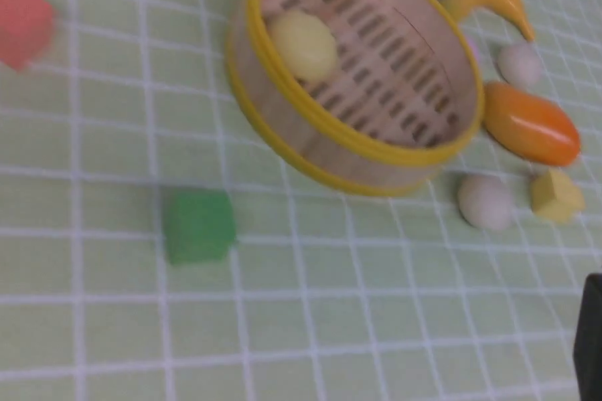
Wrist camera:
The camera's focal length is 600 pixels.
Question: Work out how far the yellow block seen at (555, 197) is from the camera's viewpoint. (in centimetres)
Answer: 60.0 cm.

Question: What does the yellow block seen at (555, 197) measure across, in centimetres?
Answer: 5.2 cm.

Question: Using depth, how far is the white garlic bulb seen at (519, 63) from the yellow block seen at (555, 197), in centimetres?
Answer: 18.1 cm.

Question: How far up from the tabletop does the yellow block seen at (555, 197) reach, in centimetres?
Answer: 4.6 cm.

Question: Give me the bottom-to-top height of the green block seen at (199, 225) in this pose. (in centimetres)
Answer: 3.4 cm.

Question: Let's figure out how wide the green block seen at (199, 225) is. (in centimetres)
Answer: 4.4 cm.

